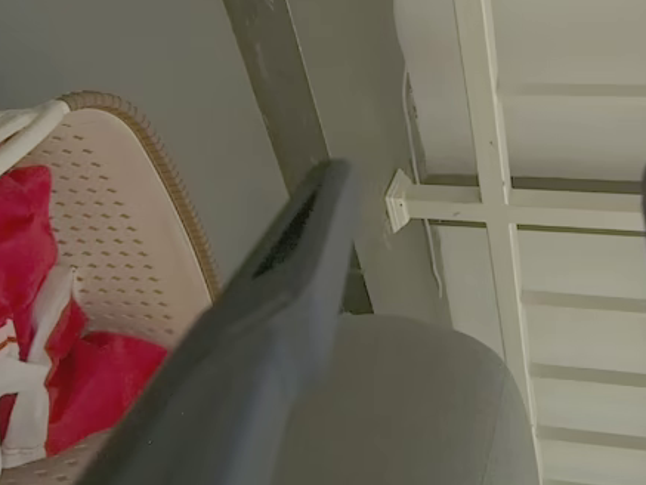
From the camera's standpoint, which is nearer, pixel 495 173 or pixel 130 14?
pixel 130 14

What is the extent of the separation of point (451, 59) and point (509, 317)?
43.0 cm

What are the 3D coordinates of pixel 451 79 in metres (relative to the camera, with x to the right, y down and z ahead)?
(0.207, -0.265, 1.146)

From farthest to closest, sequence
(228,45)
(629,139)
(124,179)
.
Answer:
(629,139), (228,45), (124,179)

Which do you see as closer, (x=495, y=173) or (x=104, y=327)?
(x=104, y=327)

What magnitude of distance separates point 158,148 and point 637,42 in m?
0.832

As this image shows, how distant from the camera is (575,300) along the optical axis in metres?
1.140

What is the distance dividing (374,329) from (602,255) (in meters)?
0.616

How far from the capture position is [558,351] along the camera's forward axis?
1.357 m

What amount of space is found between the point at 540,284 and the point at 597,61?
0.466 metres

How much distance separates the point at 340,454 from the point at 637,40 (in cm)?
76.3

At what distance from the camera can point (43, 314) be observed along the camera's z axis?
56.4cm

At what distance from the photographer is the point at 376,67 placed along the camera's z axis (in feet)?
3.333

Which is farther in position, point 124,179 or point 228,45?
point 228,45

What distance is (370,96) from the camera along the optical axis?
1.004 meters

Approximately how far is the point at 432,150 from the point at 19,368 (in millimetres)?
850

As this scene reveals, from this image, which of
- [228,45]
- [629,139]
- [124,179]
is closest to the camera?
[124,179]

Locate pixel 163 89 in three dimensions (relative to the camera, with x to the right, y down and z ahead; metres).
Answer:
(-0.153, -0.150, 0.734)

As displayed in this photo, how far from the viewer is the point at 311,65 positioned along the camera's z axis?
83.7cm

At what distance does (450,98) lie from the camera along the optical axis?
3.834ft

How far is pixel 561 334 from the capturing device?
132.8 centimetres

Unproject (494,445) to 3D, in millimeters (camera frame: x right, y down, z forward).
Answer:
(172, 203, 734)

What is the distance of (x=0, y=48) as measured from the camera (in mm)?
570
